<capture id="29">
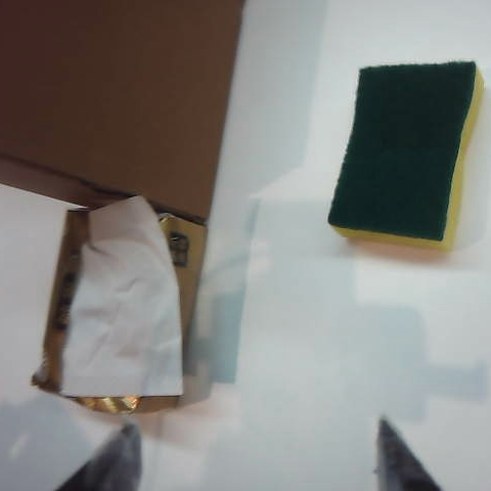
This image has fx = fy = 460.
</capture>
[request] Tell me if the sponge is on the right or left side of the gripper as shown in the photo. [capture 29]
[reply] right
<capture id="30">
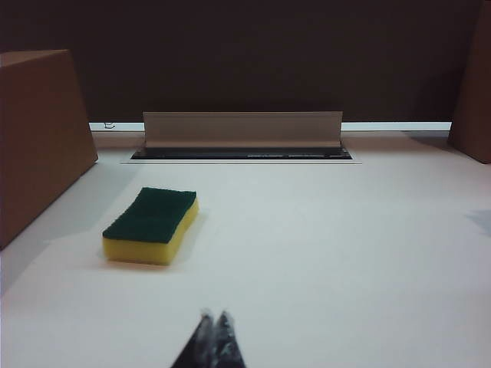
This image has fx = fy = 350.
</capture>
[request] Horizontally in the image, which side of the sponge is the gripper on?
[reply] right
